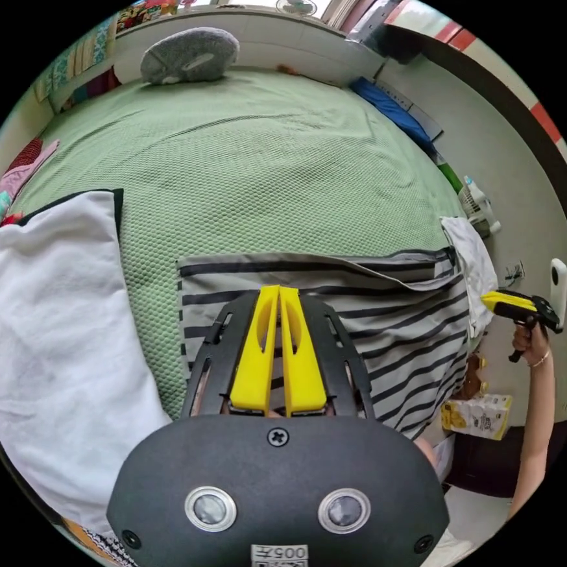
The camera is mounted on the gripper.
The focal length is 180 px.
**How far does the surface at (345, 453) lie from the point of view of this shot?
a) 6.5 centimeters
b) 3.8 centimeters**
b

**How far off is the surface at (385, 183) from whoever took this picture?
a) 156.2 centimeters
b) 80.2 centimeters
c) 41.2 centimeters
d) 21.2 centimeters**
c

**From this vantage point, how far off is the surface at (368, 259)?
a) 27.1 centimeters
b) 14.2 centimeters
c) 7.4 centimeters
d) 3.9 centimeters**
a

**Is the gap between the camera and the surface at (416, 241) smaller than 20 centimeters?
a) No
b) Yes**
a

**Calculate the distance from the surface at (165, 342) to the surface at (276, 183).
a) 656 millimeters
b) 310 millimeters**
b

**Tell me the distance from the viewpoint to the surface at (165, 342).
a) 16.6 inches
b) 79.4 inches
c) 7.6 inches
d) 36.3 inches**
c

